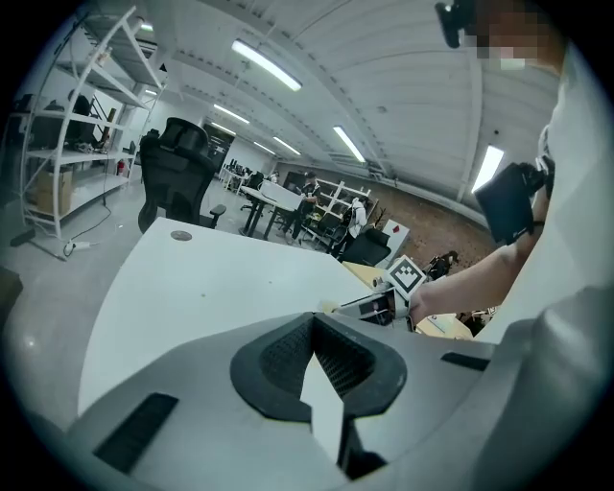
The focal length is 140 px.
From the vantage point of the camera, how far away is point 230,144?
15.209 ft

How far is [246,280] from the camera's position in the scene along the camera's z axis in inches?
12.16

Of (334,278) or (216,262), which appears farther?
(334,278)

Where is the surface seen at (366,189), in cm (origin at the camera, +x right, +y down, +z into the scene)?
(173.5, -166.5, 411.5)

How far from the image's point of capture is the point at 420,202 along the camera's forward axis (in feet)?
10.360

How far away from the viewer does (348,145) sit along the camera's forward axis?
8.972ft

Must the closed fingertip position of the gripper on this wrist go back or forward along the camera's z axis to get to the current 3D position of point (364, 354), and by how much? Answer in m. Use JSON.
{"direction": "back", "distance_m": 0.050}

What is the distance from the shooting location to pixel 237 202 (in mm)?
4110

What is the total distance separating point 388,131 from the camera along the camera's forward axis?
7.053 ft

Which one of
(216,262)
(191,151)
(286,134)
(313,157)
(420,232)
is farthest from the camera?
(313,157)

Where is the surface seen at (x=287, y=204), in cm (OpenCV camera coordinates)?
(-38.8, -66.4, 239.8)

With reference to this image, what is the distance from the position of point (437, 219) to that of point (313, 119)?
392.9 centimetres

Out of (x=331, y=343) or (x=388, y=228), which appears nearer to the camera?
(x=331, y=343)

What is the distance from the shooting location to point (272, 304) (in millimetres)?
285

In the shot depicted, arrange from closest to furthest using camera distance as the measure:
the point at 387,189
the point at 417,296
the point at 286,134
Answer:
the point at 417,296 < the point at 387,189 < the point at 286,134

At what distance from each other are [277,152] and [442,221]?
19.580 ft

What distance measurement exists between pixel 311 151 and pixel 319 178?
1.074 m

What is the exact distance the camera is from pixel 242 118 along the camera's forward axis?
365.9 cm

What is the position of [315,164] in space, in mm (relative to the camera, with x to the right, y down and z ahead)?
(192, -3069, 5186)

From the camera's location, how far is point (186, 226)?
0.358m

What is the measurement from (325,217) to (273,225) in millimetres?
1466

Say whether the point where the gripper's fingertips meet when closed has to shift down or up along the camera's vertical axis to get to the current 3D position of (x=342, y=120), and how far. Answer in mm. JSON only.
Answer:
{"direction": "up", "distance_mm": 2671}

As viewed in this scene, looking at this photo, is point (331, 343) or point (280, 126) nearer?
point (331, 343)

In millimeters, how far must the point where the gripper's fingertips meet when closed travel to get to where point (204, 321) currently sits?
189

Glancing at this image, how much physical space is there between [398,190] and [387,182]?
1.287 ft

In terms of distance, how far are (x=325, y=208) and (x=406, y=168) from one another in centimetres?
254.0

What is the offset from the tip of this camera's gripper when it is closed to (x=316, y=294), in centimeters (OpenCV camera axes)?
(0.9, 9.2, 28.6)
